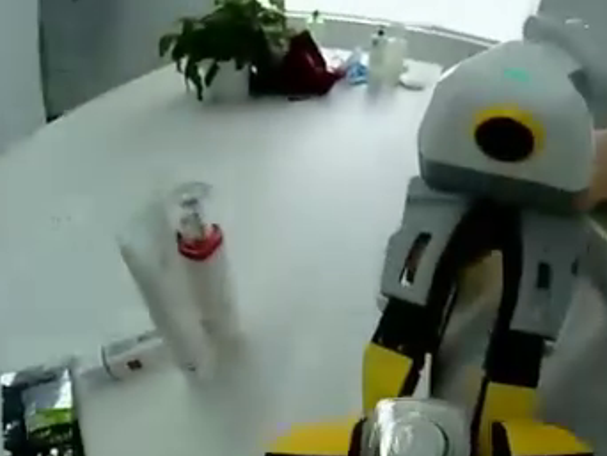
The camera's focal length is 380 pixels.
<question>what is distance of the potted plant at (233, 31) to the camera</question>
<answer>0.869 m</answer>
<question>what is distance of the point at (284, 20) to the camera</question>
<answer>0.960 m</answer>
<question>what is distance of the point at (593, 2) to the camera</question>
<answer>1.486 m</answer>
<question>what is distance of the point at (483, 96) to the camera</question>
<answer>0.117 m</answer>
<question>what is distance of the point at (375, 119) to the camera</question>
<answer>0.910 m</answer>
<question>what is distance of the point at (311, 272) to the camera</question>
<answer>0.461 m</answer>
